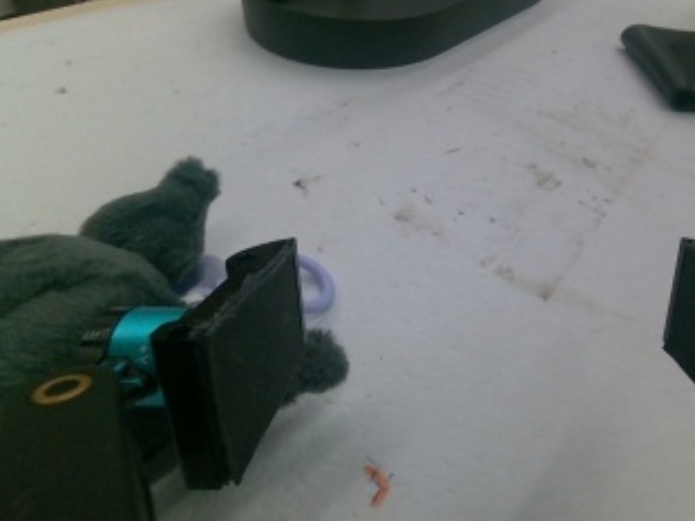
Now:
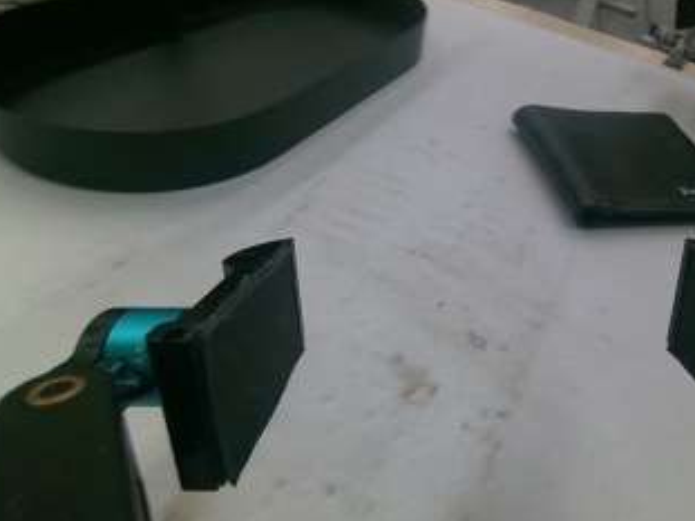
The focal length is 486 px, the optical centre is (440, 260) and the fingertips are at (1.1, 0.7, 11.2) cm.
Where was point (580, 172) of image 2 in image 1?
[677, 67]
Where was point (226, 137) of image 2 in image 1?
[407, 30]
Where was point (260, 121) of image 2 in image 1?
[430, 22]
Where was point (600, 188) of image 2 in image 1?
[694, 80]
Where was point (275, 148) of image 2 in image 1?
[437, 46]
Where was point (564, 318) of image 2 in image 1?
[657, 159]
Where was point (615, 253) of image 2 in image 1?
out of view
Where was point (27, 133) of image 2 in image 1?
[272, 16]
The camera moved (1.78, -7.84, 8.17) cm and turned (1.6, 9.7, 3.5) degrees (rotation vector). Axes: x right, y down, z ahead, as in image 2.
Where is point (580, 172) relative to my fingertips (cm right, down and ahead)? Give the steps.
Same point in image 1: (677, 67)
Lens distortion: small
With the camera's turn undone = (677, 67) rotated by (-1.6, -9.7, -3.5) degrees = (570, 83)
Disparity in y = 83 - 172 = -89 px
Pixels from centre = 83 - 260 = -177 px
Depth = (focal length * move down - pixels from centre * move ahead) / disparity = (486 * (-7.84) - (-177) * 8.17) / (-89) = (-3810.24 - (-1446.09)) / (-89) = -2364.15 / (-89) = 26.6 cm
Right of the camera = (x - centre x) * depth / focal length = (580 - 440) * 26.6 / 486 = 7.7 cm
Down from the camera = (y - centre y) * depth / focal length = (172 - 260) * 26.6 / 486 = -4.8 cm
Offset = (right, down, depth) - fingertips = (7.7, -4.8, 26.6) - (1.1, 0.7, 11.2) = (6.6, -5.5, 15.4) cm
Would closing now pinch that exact spot? no
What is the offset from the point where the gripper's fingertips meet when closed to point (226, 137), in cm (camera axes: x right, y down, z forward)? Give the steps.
Same point in image 1: (407, 30)
Lens distortion: small
With the camera's turn undone = (407, 30) rotated by (-1.6, -9.7, -3.5) degrees = (310, 45)
Disparity in y = 45 - 137 = -92 px
Pixels from centre = 45 - 260 = -215 px
Depth = (focal length * move down - pixels from centre * move ahead) / disparity = (486 * (-7.84) - (-215) * 8.17) / (-92) = (-3810.24 - (-1756.55)) / (-92) = -2053.69 / (-92) = 22.3 cm
Right of the camera = (x - centre x) * depth / focal length = (226 - 440) * 22.3 / 486 = -9.8 cm
Down from the camera = (y - centre y) * depth / focal length = (137 - 260) * 22.3 / 486 = -5.6 cm
Offset = (right, down, depth) - fingertips = (-9.8, -5.6, 22.3) - (1.1, 0.7, 11.2) = (-10.9, -6.3, 11.1) cm
Would closing now pinch that exact spot? no
